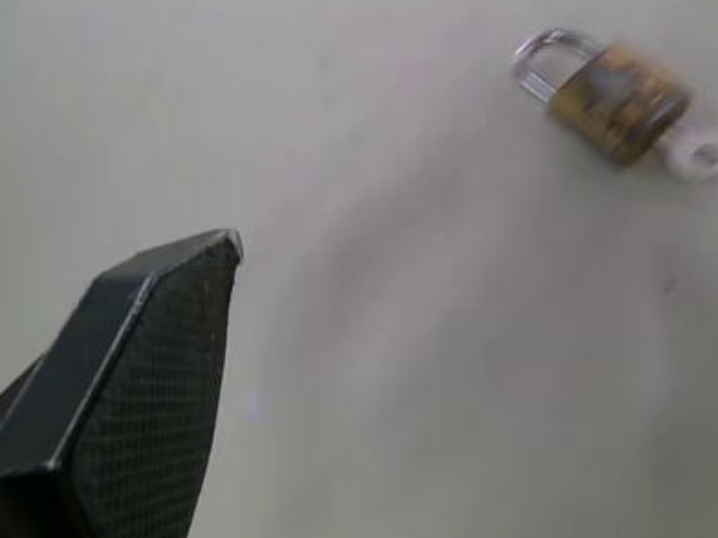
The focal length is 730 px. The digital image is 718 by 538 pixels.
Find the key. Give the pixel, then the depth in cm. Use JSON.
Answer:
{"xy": [698, 156], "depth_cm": 12.8}

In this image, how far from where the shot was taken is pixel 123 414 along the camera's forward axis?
67 mm

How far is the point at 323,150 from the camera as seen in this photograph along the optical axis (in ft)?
0.50

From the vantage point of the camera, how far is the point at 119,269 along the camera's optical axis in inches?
3.25

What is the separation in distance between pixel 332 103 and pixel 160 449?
0.328 ft

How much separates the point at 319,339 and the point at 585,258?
50 millimetres

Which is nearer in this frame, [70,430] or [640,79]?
[70,430]

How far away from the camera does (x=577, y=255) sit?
0.13 m

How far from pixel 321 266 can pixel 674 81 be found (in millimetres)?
74

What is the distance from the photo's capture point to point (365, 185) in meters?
0.15

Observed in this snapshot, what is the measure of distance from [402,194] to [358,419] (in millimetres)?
47

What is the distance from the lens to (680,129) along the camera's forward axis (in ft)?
0.43

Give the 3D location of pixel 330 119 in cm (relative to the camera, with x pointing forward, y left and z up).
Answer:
(15.6, 0.6, 3.2)

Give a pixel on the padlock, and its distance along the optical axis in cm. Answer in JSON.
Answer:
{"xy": [618, 99], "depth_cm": 12.8}

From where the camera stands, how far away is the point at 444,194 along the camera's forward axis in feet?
0.47

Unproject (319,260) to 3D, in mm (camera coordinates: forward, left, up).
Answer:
(141, 7, 2)

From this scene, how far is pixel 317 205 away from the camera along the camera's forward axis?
147 millimetres

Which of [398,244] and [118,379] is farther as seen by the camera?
[398,244]
